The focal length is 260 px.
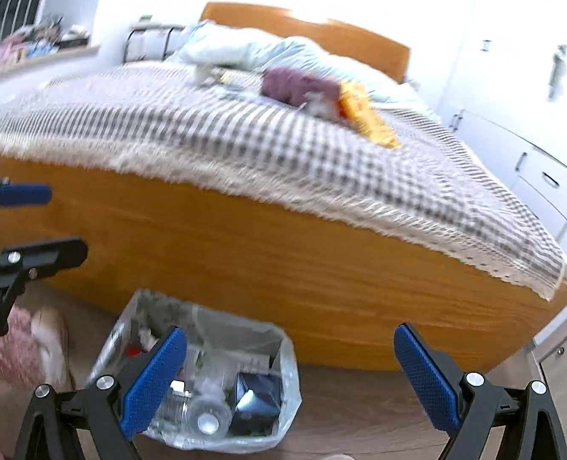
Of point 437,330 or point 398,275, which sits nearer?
point 398,275

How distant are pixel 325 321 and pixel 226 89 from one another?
38.9 cm

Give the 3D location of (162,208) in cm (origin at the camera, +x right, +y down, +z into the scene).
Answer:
(-13.3, -2.6, 26.6)

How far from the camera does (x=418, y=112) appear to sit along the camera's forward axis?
88.5 cm

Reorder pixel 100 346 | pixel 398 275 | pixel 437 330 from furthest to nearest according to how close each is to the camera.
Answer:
1. pixel 100 346
2. pixel 437 330
3. pixel 398 275

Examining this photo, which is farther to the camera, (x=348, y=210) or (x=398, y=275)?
(x=398, y=275)

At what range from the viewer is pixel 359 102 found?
38.1cm

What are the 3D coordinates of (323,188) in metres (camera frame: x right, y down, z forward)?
(0.038, -0.040, 0.244)

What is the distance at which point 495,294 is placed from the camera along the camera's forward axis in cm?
29.5

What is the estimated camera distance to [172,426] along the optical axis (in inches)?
10.12

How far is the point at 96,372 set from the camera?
9.30 inches

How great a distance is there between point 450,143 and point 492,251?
0.663 m

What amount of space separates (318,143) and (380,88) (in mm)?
932

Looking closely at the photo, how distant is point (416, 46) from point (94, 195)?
2477 millimetres

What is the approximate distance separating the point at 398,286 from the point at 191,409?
0.334 m

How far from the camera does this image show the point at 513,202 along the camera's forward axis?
368 millimetres

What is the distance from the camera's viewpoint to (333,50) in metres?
1.720

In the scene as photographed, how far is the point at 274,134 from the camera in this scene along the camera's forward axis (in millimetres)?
242

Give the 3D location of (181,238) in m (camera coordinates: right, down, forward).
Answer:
(-0.119, 0.008, 0.289)

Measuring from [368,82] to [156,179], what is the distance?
1.019 meters

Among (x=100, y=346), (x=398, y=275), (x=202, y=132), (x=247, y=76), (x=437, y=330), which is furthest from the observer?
(x=247, y=76)

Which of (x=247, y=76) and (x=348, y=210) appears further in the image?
(x=247, y=76)

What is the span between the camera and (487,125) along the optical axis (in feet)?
3.987
